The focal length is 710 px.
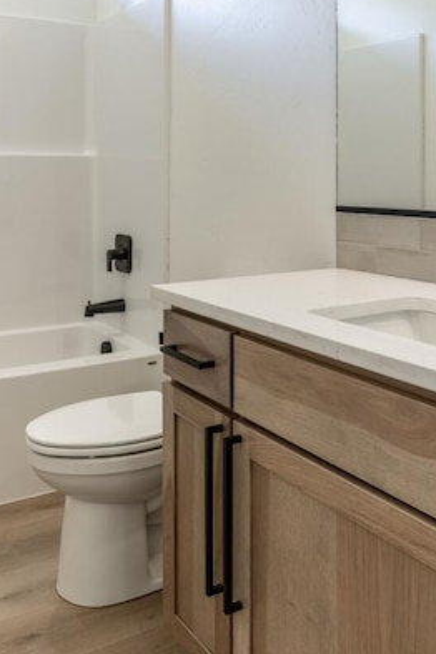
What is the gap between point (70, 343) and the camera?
11.1 ft

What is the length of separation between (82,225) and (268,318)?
7.45ft

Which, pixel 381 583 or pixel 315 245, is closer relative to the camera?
pixel 381 583

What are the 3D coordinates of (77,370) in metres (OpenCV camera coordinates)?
(-0.52, 0.14, 2.77)

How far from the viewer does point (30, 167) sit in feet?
10.6

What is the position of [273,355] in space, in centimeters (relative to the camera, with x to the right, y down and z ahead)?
(10, 4, 130)

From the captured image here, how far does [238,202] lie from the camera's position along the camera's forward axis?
231 cm

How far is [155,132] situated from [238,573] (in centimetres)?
177

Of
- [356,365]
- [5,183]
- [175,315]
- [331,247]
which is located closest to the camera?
[356,365]

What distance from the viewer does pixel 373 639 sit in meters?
1.15

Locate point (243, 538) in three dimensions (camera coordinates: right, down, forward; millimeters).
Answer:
(49, 373, 1451)

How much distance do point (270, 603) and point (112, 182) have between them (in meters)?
2.19

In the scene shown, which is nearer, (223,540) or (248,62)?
(223,540)

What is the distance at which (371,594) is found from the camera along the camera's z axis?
1142mm

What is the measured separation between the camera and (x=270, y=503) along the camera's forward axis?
1.37 meters

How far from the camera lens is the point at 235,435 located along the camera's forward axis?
1.43 meters

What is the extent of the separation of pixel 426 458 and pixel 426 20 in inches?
43.0

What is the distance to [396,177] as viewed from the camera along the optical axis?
1.73 metres

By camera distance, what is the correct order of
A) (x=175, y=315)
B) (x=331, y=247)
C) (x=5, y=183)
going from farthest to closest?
(x=5, y=183), (x=331, y=247), (x=175, y=315)

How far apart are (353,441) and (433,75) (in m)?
0.95

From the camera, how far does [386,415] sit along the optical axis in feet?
3.49

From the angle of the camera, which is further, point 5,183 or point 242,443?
point 5,183

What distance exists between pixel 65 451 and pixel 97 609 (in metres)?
0.45
